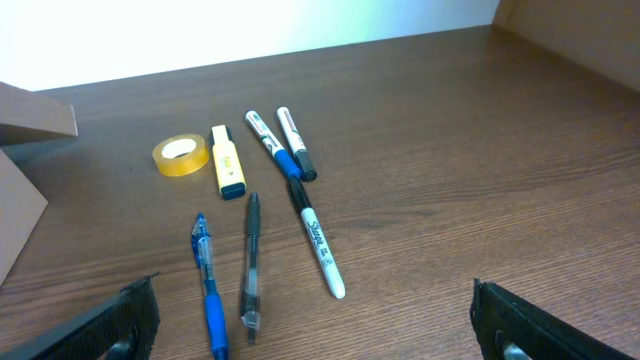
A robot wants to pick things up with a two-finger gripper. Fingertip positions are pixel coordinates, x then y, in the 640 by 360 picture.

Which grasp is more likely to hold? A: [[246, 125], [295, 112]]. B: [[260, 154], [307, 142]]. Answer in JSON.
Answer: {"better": "B", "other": "off_balance"}

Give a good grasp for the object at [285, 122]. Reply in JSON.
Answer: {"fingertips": [[275, 187], [324, 172]]}

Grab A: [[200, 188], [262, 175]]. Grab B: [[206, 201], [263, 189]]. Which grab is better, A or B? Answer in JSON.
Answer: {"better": "A", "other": "off_balance"}

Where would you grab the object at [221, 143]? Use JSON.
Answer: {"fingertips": [[202, 173], [253, 160]]}

